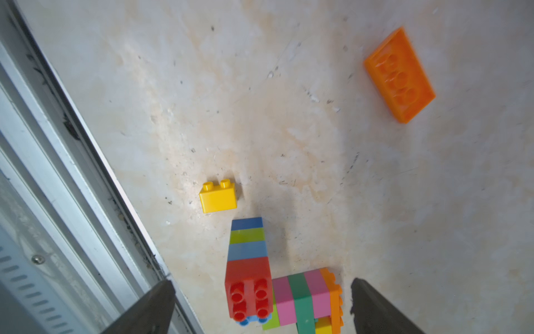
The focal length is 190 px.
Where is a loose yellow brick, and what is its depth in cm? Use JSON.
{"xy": [218, 196], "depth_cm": 16.9}
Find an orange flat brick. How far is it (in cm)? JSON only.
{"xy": [400, 76], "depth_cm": 15.3}
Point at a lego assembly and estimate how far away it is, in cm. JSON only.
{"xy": [304, 298], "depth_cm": 19.3}
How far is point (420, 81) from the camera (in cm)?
15.6
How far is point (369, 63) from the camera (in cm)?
14.8
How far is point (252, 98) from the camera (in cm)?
16.0
